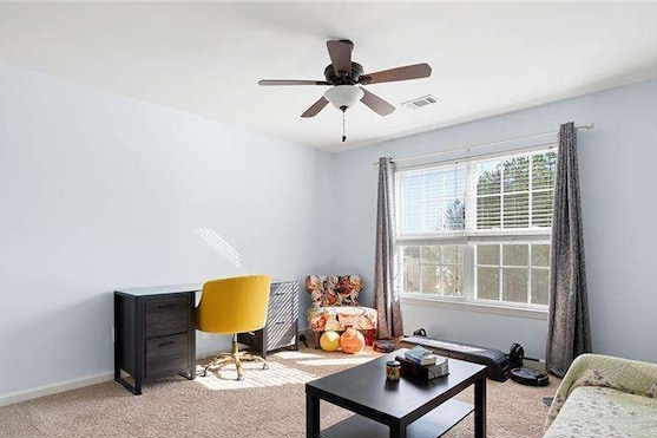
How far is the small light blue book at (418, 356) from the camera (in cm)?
200.6
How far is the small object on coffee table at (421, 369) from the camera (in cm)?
197.8
